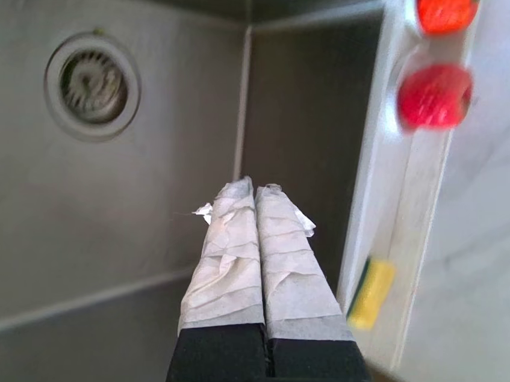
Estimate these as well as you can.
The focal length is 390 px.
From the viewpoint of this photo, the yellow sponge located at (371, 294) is 54.6 cm away.
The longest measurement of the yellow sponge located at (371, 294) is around 10.8 cm.
